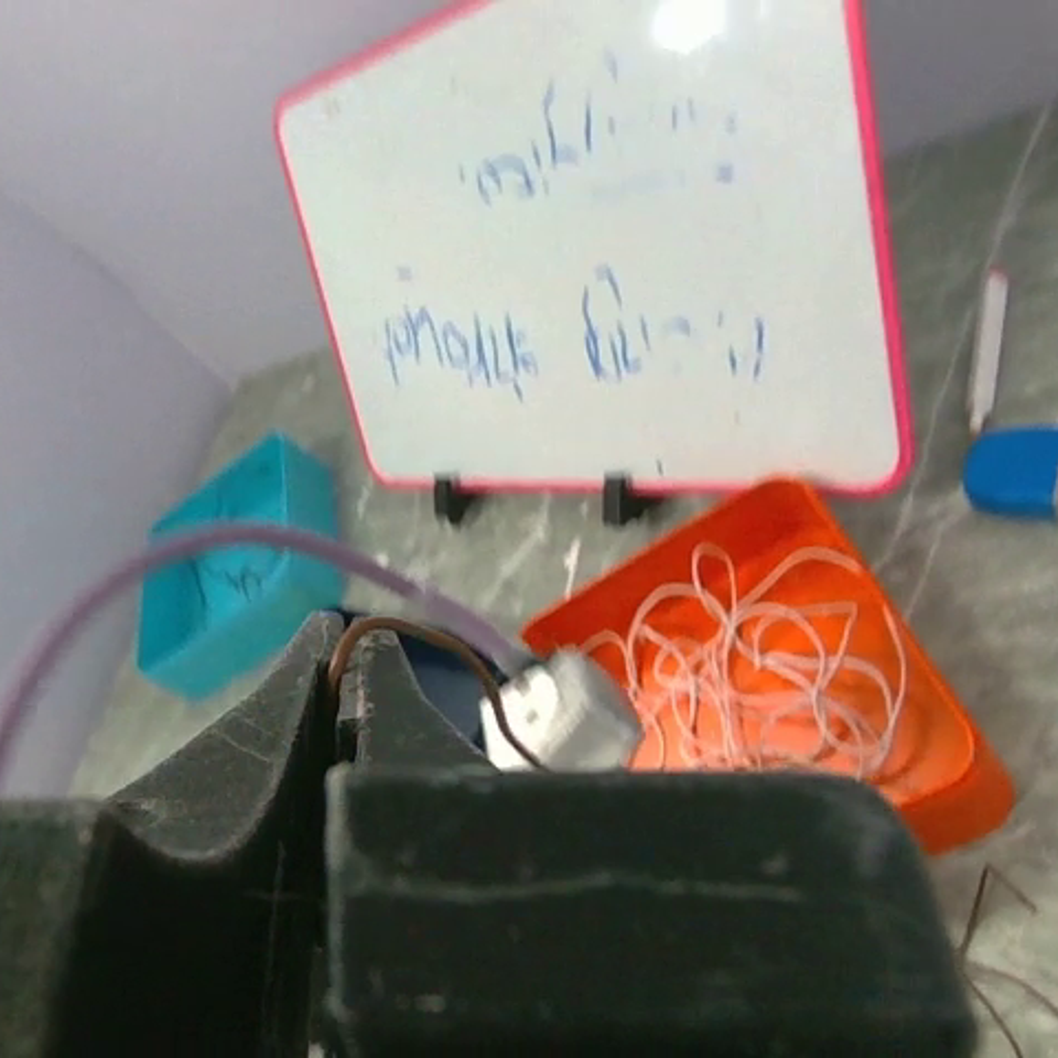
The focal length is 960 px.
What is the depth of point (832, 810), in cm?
3.4
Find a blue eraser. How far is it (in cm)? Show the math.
Pixel: (1030, 474)
Edges: (1029, 426), (1029, 519)
Span in the image = 519 − 426 = 93 px
Actual span ≈ 4.5 cm
Distance from the camera = focal length × actual span / span in the image = 960 × 4.5 / 93 = 46.5 cm
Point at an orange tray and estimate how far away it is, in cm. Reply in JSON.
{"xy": [933, 739], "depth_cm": 43.2}
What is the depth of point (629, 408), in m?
0.565
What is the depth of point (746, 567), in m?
0.535
